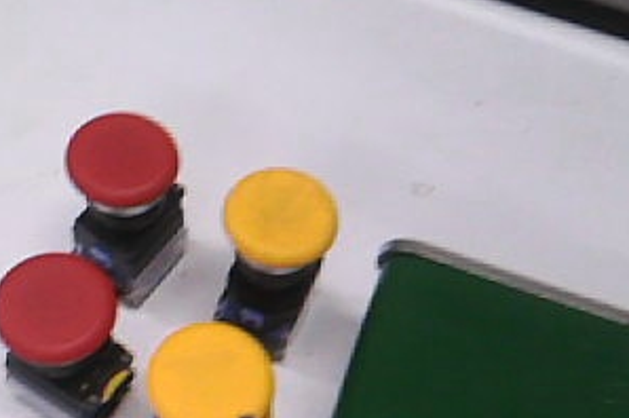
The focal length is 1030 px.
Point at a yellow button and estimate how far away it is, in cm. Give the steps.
Position in the image: (210, 376)
Edges: (146, 383), (273, 383)
Size in the image = 273 - 146 = 127 px
Real size ≈ 3.7 cm
Distance from the camera = focal length · real size / size in the image = 1030 · 3.7 / 127 = 30.0 cm
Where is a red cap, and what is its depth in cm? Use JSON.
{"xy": [53, 309], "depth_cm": 31.2}
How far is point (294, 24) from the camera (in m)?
0.469
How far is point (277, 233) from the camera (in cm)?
32.9
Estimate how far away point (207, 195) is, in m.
0.421
